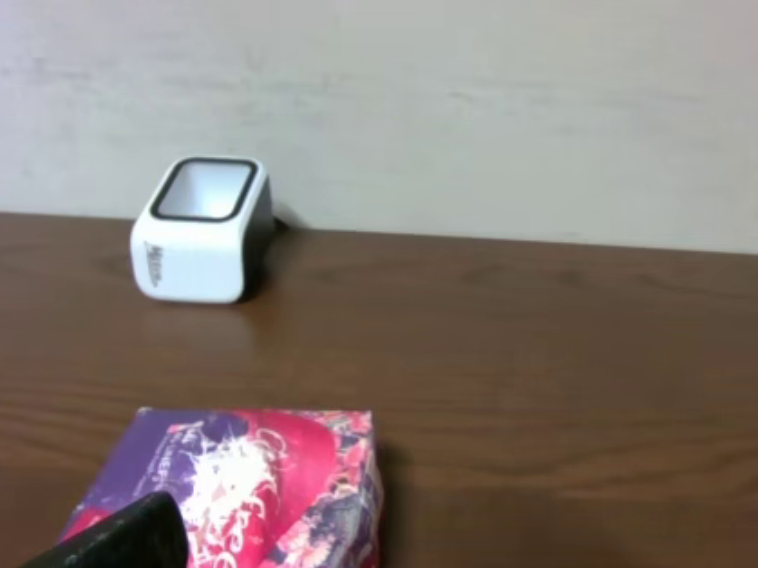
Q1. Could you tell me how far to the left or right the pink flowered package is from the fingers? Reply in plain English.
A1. For the fingers to line up with the pink flowered package, the hand should shift 0.081 m left.

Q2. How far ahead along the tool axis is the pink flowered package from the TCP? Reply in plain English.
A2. The axial distance from the jaws to the pink flowered package is 0.118 m.

